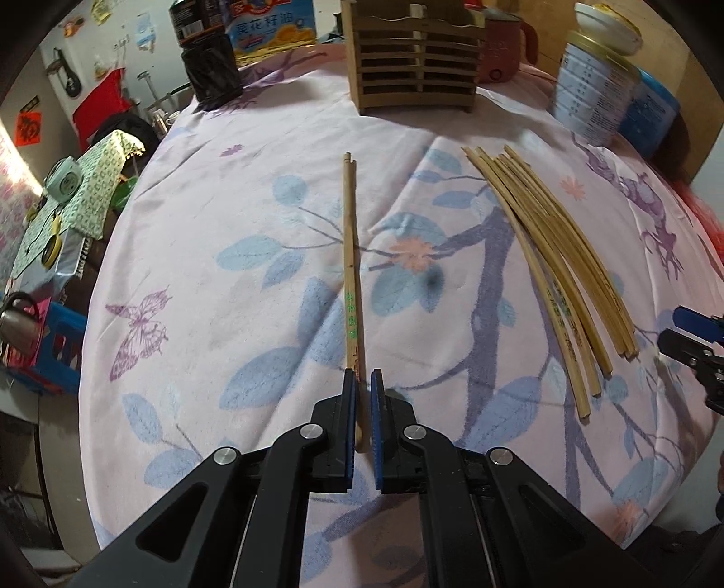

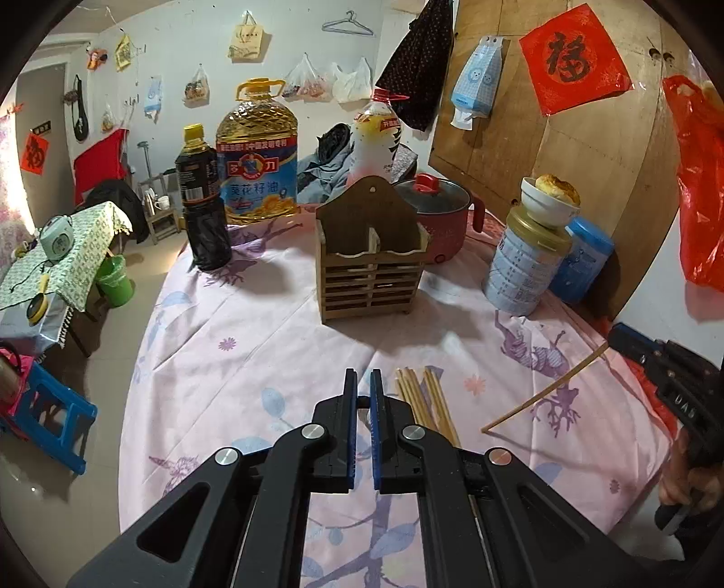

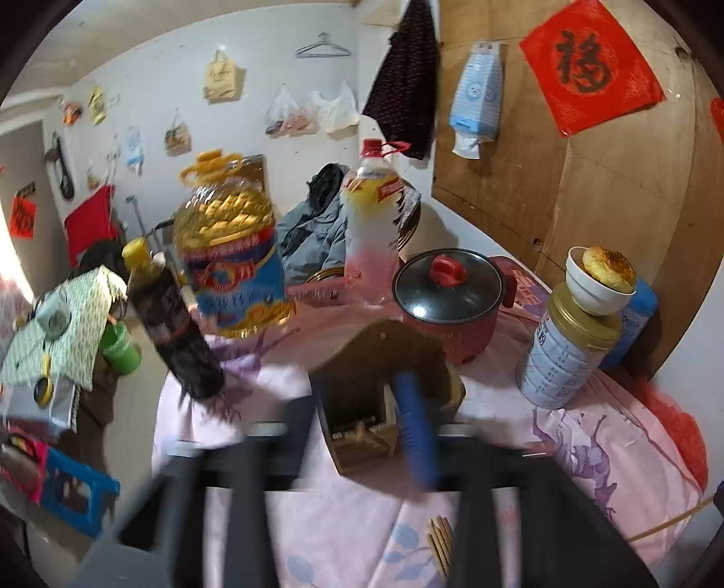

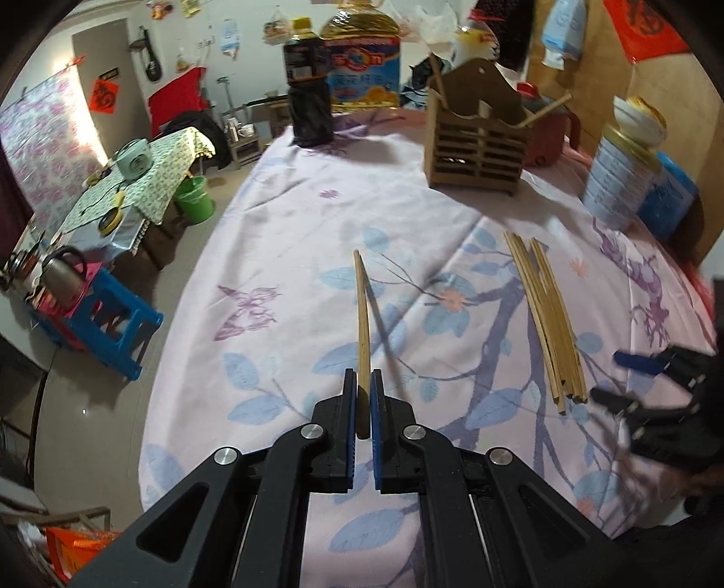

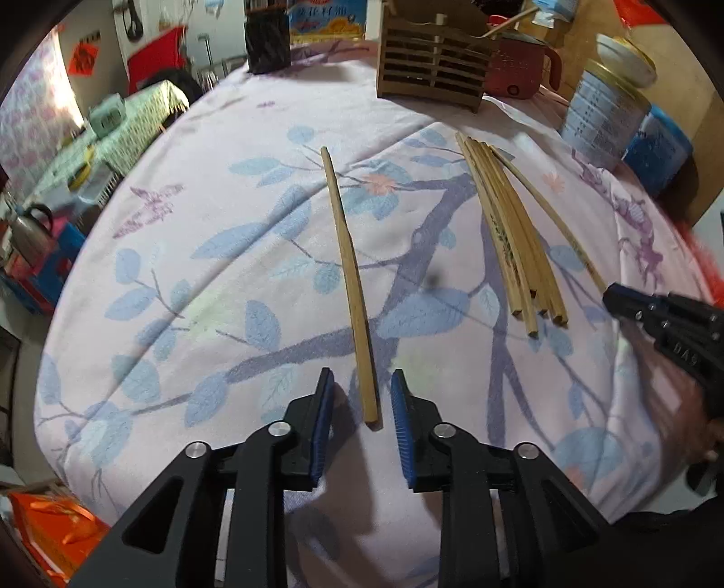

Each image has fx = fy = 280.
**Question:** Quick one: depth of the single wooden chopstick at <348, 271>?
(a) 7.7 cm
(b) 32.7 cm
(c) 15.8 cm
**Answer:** (c)

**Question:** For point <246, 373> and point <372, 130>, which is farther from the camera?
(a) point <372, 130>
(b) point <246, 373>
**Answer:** (a)

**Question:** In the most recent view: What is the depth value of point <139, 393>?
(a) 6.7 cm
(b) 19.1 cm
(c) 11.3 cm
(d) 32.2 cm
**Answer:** (c)

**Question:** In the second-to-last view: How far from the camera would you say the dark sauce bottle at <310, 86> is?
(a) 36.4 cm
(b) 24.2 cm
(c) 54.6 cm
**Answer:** (a)

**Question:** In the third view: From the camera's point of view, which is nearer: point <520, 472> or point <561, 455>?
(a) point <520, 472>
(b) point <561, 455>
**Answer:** (a)

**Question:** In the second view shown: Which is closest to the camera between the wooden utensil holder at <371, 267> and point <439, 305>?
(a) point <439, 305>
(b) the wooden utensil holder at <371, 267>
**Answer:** (b)

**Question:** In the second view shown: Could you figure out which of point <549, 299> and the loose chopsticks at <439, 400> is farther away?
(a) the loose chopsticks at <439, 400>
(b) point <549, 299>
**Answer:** (b)

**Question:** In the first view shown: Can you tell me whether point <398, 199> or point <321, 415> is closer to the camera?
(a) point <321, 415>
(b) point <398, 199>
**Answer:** (a)

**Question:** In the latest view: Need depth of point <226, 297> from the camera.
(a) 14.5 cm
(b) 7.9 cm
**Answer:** (a)

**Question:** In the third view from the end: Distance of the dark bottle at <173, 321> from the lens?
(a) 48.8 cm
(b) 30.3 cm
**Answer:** (b)

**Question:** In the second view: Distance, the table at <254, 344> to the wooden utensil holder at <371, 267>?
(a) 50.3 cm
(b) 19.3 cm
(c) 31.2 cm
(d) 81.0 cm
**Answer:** (b)

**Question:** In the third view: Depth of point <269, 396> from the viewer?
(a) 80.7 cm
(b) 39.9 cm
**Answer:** (b)

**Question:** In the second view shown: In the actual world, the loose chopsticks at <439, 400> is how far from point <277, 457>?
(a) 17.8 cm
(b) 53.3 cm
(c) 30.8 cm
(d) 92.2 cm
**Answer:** (c)

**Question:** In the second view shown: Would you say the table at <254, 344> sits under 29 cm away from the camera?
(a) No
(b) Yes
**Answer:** (a)

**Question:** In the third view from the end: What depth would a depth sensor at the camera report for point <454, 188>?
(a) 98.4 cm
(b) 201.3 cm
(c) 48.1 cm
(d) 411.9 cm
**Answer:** (a)

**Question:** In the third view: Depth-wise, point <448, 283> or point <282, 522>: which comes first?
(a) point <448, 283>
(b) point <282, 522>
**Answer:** (b)

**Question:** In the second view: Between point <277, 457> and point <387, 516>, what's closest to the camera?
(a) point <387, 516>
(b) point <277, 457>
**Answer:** (b)

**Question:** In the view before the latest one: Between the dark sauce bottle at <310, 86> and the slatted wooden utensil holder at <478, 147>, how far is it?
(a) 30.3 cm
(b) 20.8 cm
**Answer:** (a)

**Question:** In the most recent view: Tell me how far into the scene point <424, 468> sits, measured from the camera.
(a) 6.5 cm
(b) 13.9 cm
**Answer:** (a)

